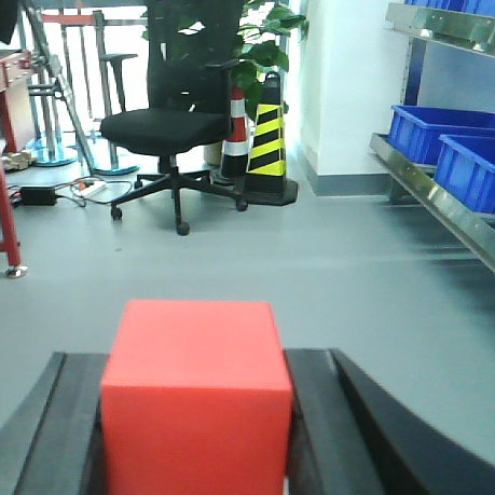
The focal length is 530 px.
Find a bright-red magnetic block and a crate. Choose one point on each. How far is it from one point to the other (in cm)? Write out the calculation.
Bright-red magnetic block: pixel (197, 390), depth ≈ 8.8 cm
Crate: pixel (418, 126), depth ≈ 204.6 cm
Gap across the image ≈ 97.6 cm
Depth gap = 204.6 - 8.8 = 195.8 cm
Total distance = √(gap across the image² + depth gap²) = √(97.6² + 195.8²) = 218.8 cm
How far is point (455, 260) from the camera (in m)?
2.072
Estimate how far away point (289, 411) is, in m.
0.090
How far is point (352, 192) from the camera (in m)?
2.698
